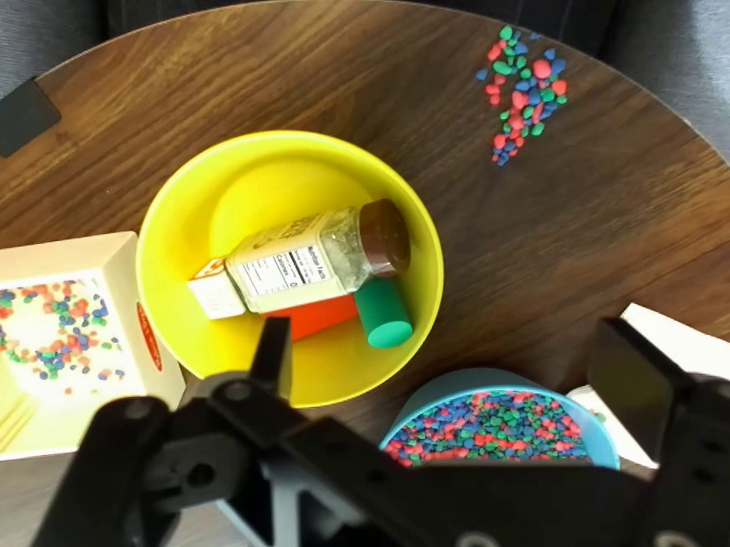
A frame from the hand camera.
> Roughly how far is the point at (526, 260) from the point at (451, 132) in the actual scene? [meters]
approximately 0.106 m
> What's the depth of the point at (92, 330) in this frame? [meters]
approximately 0.395 m
> what depth is the point at (526, 260) at
[meters]
approximately 0.392 m
